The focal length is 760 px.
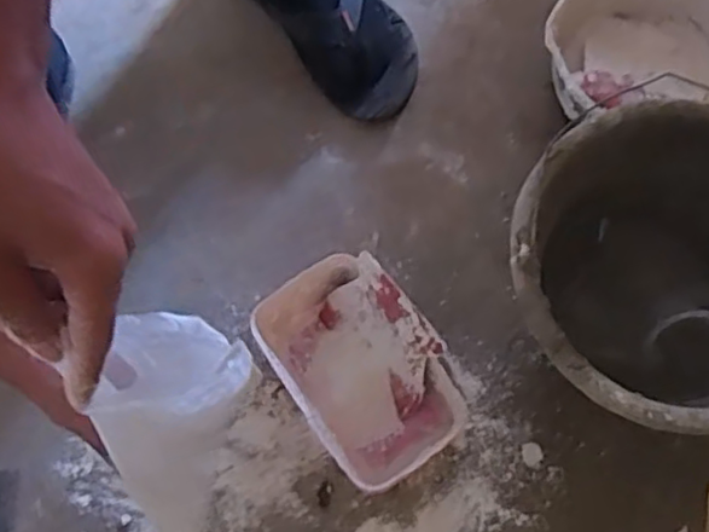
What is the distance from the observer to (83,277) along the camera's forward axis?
0.339 m

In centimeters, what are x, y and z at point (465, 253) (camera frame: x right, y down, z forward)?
(10.9, -1.1, 72.3)

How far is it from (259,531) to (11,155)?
443 mm

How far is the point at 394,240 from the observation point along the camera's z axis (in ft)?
2.394

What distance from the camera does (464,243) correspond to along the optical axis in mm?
726

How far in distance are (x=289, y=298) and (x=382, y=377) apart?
0.351 feet

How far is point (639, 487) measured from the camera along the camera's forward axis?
639 mm

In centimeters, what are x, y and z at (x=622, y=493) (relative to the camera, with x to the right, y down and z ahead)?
(23.8, 20.1, 64.0)

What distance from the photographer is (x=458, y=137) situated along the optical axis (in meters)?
0.758

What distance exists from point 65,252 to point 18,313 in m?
0.041

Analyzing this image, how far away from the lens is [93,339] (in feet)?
1.180

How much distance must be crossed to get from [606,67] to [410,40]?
19.8cm

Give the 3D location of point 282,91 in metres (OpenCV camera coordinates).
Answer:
(-0.069, -0.177, 0.800)

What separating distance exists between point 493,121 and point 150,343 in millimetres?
436

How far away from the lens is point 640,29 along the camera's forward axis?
2.496 feet

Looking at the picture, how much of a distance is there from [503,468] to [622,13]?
0.466 m

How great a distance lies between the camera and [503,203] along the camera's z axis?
28.96 inches

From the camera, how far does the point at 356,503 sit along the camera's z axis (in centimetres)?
65.9
